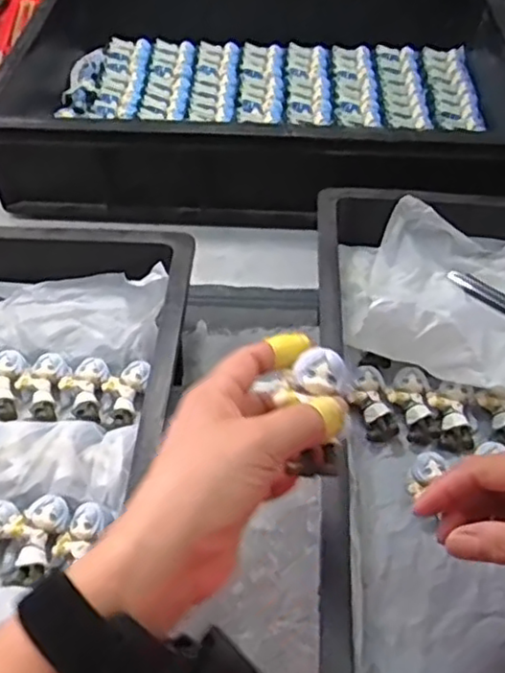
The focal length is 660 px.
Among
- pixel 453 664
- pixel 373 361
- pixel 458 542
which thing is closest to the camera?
pixel 458 542

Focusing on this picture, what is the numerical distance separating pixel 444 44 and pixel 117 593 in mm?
800

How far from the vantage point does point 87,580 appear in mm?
238

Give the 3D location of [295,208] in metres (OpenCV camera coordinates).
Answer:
(0.045, -0.134, 0.681)

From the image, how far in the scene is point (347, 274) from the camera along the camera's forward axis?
612 millimetres

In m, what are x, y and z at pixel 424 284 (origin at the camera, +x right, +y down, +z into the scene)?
(0.159, -0.048, 0.599)

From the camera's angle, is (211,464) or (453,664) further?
(453,664)

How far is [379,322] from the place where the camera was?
19.88 inches

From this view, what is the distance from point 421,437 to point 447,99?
463 millimetres

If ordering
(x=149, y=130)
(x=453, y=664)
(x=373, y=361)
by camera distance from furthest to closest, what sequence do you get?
(x=149, y=130), (x=373, y=361), (x=453, y=664)

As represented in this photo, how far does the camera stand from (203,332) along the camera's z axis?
0.62m

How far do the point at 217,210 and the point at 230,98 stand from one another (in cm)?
20.0

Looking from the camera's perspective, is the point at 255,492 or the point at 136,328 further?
the point at 136,328

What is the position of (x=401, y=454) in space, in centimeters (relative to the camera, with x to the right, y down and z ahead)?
(11.4, 9.0, 50.7)

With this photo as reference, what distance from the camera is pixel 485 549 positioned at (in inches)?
13.84

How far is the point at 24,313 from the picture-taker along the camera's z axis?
58.1 cm

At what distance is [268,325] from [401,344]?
5.73 inches

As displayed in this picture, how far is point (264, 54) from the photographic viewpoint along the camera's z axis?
0.86 meters

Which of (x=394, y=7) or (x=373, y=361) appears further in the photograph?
(x=394, y=7)

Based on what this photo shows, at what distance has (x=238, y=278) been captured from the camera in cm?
66.4

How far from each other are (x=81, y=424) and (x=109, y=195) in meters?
0.29

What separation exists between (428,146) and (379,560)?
36.0cm

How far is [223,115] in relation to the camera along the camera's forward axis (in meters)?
0.79
